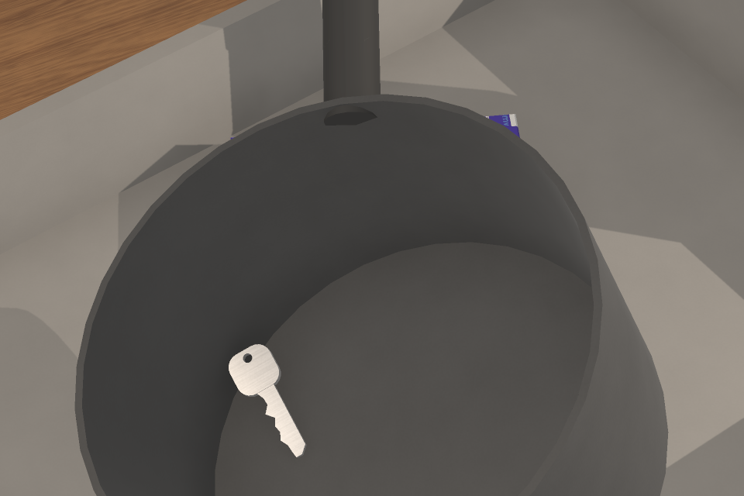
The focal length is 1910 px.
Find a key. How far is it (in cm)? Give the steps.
Location: (263, 385)
Edge pixels: (244, 349), (298, 457)
Span in the image = √((298 - 244)² + (457 - 349)²) = 121 px
True span ≈ 5.1 cm
Depth = focal length · true span / span in the image = 1910 · 5.1 / 121 = 80.5 cm
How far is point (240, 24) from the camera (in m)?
0.926
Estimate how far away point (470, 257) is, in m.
0.801
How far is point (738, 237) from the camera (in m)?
0.916
